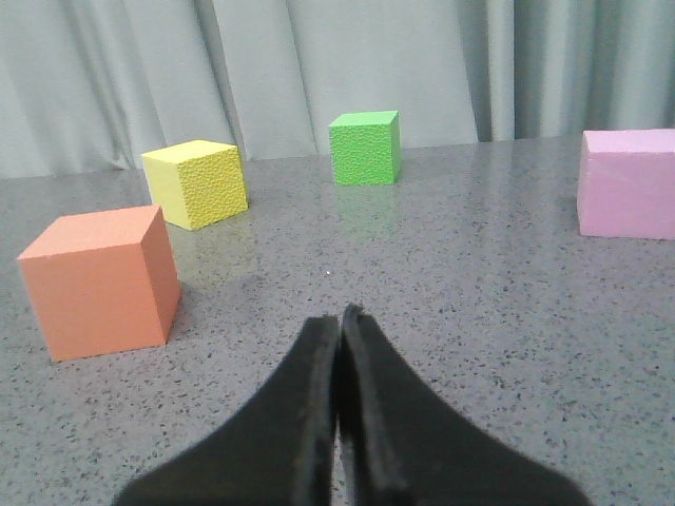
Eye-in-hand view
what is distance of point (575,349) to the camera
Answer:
~0.249 m.
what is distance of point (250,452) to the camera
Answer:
~0.065 m.
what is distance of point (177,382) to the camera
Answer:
~0.255 m.
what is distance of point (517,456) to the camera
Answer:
~0.065 m.
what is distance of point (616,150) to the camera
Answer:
~0.334 m.
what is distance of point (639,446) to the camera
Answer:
~0.193 m.
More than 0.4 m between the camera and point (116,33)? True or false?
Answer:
True.
